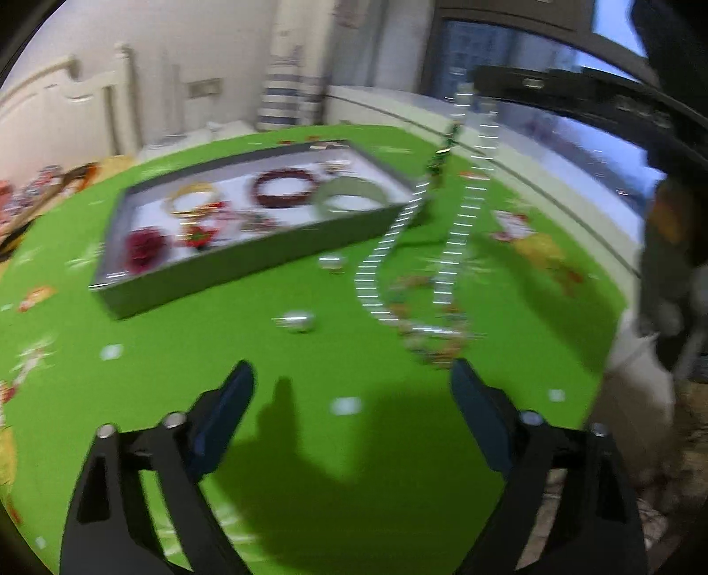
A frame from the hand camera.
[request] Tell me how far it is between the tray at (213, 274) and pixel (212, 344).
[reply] 5.1 cm
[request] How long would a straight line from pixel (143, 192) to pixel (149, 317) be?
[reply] 17.6 cm
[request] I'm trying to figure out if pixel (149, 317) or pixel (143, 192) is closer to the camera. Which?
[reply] pixel (149, 317)
